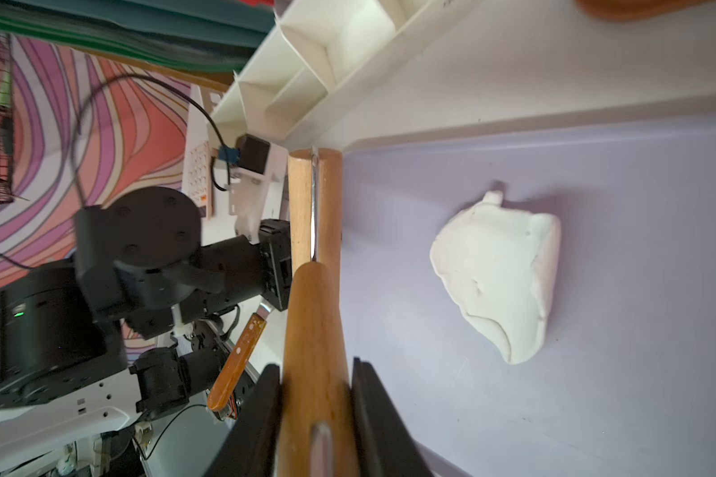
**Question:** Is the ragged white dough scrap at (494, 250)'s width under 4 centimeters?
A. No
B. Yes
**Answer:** A

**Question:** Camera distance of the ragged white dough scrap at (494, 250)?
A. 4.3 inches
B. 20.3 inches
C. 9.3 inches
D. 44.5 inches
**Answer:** C

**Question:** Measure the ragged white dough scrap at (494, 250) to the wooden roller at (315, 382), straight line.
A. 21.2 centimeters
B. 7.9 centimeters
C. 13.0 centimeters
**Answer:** A

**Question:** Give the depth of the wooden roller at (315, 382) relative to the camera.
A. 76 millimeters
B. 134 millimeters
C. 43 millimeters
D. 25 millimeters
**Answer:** A

